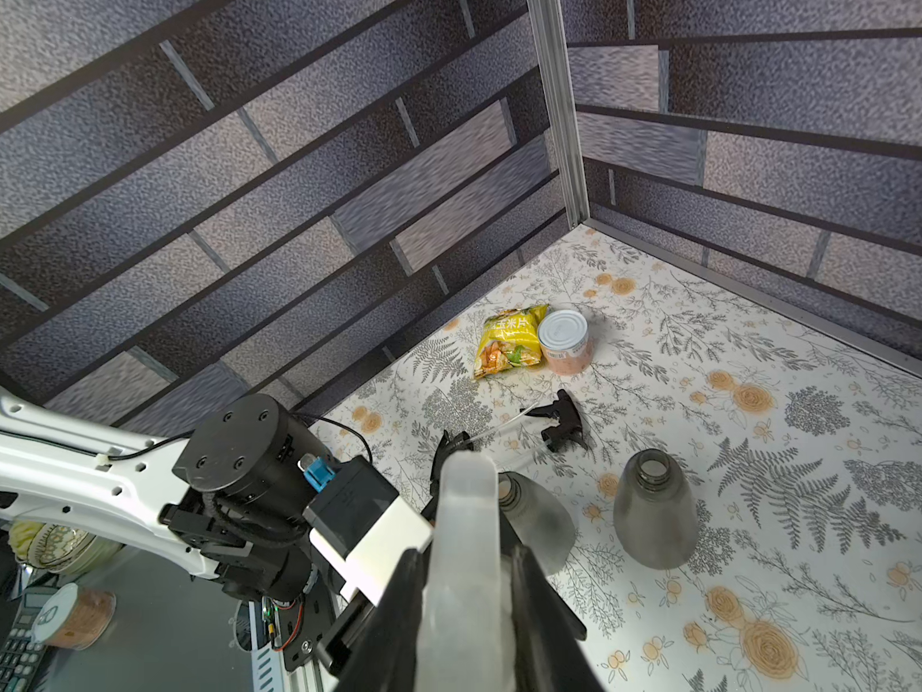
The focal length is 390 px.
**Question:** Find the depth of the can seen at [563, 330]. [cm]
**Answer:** 57.6 cm

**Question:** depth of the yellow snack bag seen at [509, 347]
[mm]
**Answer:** 620 mm

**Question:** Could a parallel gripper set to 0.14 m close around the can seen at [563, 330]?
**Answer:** yes

